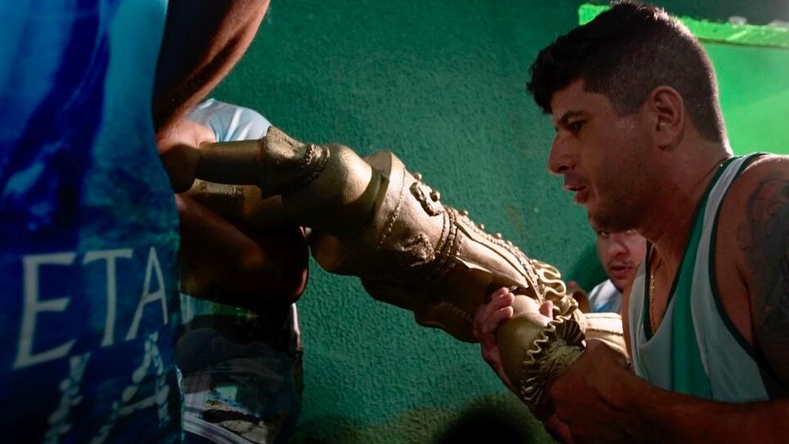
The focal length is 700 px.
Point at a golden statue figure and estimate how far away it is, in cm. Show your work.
Pixel: (401, 248)
Edge pixels: (209, 143), (621, 348)
Size in the image = √((621 − 209)² + (348 − 143)²) = 460 px
Actual size ≈ 62.0 cm
Distance from the camera = focal length × actual size / size in the image = 700 × 62.0 / 460 = 94.3 cm
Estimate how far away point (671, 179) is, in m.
0.960
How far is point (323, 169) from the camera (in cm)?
85.4
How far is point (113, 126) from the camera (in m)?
0.434
